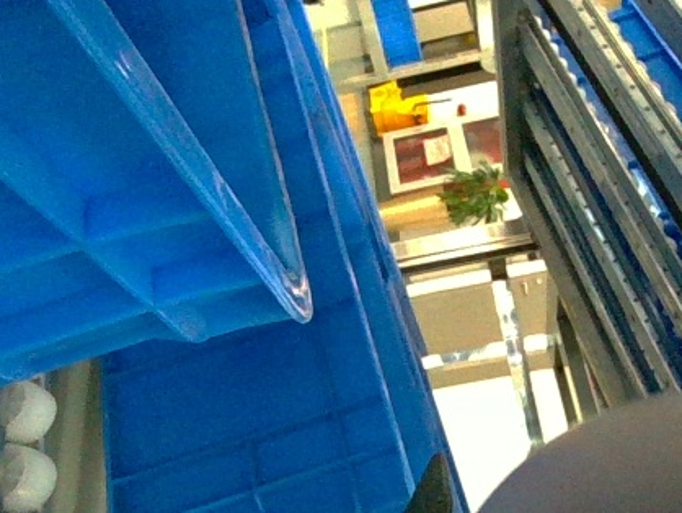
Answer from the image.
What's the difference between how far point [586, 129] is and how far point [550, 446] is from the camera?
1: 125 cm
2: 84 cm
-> 2
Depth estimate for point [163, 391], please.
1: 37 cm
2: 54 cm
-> 1
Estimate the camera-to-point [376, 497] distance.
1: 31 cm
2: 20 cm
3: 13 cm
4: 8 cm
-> 1
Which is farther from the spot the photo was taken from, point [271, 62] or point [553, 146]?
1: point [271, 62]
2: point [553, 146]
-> 2
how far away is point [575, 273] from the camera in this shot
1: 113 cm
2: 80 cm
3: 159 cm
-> 1
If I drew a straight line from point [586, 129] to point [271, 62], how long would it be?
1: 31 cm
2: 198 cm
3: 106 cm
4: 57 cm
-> 4
